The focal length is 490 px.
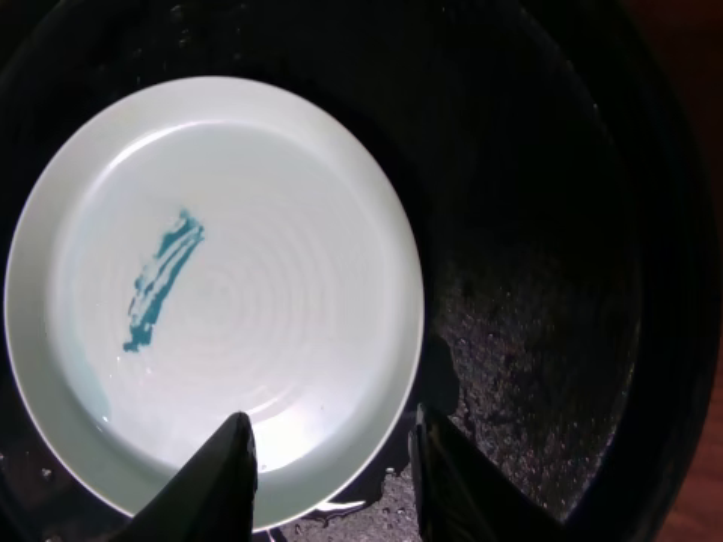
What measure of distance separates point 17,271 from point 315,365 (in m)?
0.148

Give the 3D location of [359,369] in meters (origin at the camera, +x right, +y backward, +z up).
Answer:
(-0.001, -0.200, -0.040)

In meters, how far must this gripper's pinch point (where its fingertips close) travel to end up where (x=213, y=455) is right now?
0.025

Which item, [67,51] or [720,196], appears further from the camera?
[67,51]

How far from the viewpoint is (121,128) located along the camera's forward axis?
21.7 centimetres

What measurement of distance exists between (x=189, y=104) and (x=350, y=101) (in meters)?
0.073

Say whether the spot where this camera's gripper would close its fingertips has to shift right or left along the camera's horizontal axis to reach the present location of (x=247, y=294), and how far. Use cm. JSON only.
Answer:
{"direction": "left", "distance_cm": 4.1}

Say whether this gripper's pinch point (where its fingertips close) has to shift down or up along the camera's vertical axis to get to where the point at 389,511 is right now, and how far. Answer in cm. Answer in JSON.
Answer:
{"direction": "down", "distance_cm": 6.3}

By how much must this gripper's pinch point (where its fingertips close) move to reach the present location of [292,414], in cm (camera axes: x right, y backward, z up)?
(-2.1, -11.0, -2.6)

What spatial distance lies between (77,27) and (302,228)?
0.494 ft

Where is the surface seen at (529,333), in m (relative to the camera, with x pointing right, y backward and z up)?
(0.064, -0.193, -0.024)

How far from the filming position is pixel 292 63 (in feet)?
0.688

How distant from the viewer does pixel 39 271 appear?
0.725ft

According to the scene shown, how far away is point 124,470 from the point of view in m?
0.216

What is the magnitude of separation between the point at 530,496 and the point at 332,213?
5.29 inches

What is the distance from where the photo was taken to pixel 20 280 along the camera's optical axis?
0.712 feet

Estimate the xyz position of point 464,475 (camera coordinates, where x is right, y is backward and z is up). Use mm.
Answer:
(14, -66, -27)

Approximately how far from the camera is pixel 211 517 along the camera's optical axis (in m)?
0.071

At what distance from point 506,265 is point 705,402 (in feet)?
0.260

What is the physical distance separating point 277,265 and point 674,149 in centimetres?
15.4

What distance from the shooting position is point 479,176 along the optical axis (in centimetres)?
19.7

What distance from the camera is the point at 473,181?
7.77 inches

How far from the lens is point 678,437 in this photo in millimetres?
176
